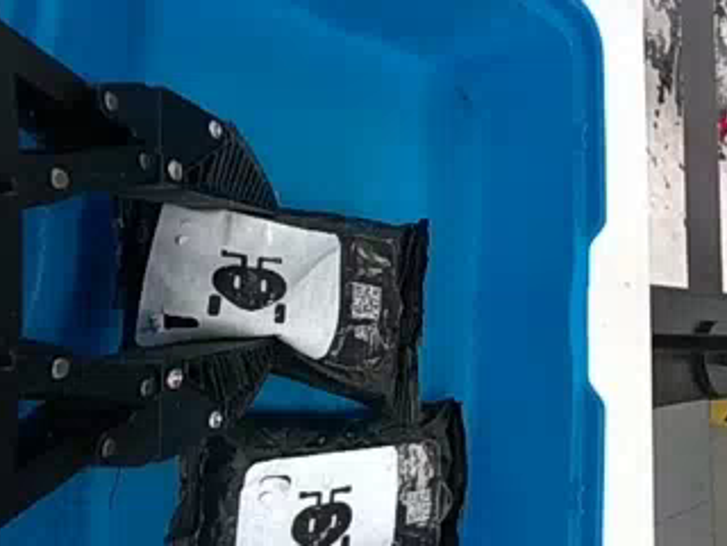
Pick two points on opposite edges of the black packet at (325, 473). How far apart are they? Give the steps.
Physical size ~ 12.7 cm
Endpoints: (180, 473), (466, 473)
Size in the image = 466 - 180 = 286 px
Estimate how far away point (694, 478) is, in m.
1.93
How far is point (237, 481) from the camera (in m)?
0.18
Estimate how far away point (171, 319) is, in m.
0.16
